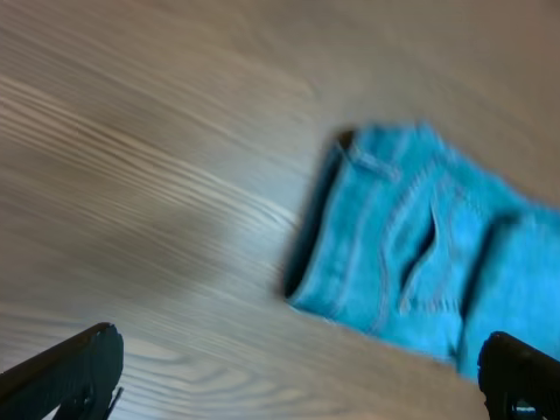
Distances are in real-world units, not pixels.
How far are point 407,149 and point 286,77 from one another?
137mm

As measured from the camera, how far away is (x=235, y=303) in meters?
0.36

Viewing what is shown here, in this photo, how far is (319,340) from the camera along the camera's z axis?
1.257 ft

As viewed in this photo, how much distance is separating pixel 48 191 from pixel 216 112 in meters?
0.16

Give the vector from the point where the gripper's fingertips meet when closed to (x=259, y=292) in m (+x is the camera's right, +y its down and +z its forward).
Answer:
(-0.024, 0.046, 0.273)

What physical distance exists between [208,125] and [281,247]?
0.14 metres

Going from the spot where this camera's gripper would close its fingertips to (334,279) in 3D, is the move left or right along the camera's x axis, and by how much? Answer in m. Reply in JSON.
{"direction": "right", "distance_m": 0.044}

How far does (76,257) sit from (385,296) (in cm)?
27.9

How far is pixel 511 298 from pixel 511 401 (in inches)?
15.26

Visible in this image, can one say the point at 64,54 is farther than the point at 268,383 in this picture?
No

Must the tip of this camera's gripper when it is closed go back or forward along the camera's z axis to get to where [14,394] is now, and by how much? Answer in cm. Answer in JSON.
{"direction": "back", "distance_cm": 3.1}

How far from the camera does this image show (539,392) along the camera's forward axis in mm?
69

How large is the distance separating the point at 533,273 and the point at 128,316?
16.77 inches

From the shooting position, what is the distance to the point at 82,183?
0.33 metres

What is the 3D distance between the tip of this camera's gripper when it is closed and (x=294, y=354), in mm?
303

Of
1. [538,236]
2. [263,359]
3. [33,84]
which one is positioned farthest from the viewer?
[538,236]

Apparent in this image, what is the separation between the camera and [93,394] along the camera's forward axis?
0.09 meters

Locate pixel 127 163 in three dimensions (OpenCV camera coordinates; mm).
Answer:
(-133, -40, 340)

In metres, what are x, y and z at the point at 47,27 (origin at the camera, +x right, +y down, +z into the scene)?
(-0.193, -0.152, 0.325)

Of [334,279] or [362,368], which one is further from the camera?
[362,368]

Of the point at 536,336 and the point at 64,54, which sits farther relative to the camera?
the point at 536,336

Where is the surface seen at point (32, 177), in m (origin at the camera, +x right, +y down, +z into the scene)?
(-0.204, -0.026, 0.324)

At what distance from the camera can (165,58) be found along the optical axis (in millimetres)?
346

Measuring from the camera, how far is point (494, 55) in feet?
1.40

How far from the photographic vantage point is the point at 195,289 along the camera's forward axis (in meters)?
0.35

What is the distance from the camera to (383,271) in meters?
0.36

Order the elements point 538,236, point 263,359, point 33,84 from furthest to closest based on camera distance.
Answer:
point 538,236 > point 263,359 > point 33,84
